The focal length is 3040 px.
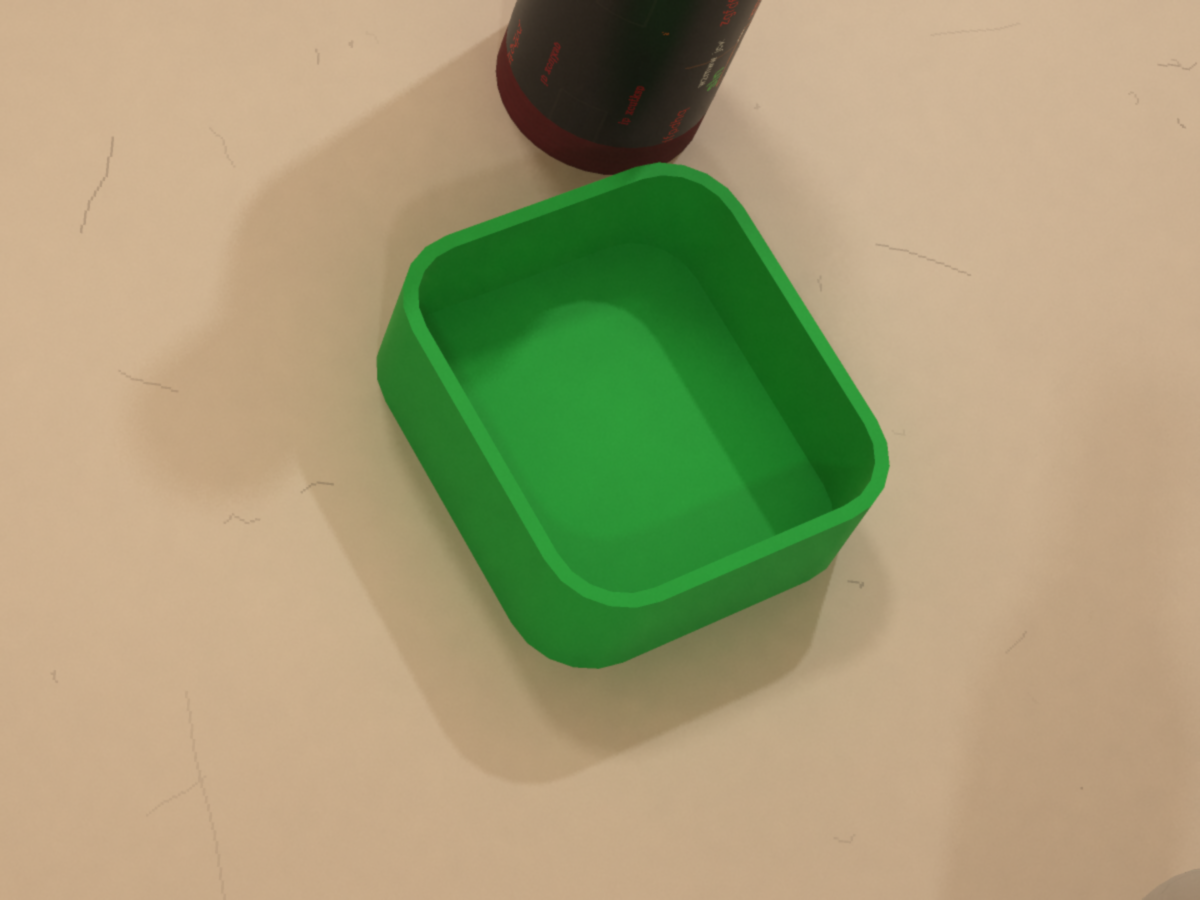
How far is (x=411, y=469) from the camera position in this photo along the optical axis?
0.835m

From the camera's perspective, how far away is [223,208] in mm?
859

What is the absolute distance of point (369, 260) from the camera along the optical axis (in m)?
0.863

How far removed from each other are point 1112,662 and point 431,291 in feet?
0.719

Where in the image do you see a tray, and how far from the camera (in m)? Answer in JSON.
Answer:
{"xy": [628, 413], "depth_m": 0.857}

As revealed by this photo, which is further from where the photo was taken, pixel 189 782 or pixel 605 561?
pixel 605 561

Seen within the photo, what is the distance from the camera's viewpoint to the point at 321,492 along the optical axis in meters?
0.825

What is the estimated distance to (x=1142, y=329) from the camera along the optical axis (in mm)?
918

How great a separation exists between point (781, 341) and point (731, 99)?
10.2 centimetres

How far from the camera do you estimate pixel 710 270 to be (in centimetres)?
87.5

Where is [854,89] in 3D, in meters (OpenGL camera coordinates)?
(0.078, 0.111, -0.934)

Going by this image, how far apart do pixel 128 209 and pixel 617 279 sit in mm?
141

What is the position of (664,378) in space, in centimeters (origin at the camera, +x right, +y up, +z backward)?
(1.8, 2.0, -86.5)

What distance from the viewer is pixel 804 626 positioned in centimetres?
84.2

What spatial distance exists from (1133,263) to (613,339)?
6.81 inches

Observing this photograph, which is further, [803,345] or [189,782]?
[803,345]

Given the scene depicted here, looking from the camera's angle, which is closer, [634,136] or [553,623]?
[553,623]

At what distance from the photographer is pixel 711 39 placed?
0.843m
